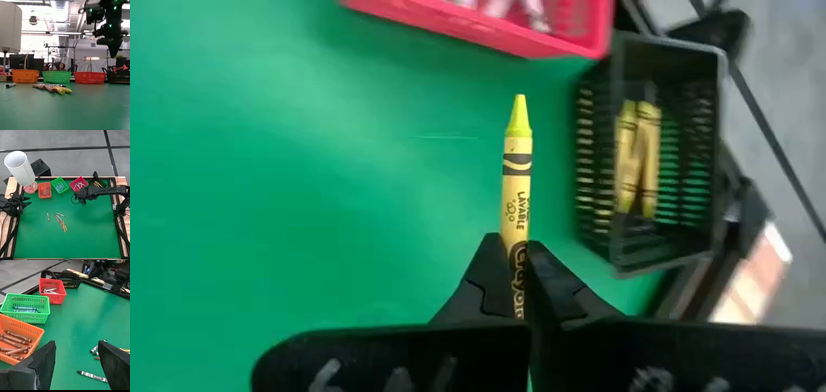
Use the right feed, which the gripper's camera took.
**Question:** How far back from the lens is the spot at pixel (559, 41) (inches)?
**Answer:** Roughly 7.5 in.

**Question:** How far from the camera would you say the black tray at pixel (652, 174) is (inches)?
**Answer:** About 11.6 in from the camera.

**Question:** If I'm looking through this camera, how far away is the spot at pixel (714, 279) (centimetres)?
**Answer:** I'd say 33.5 cm.

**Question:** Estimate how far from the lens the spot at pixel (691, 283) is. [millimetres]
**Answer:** 313 mm from the camera.

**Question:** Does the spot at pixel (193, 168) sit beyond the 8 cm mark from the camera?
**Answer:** Yes.

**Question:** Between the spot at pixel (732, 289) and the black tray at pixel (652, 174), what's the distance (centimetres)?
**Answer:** I get 17.6 cm.

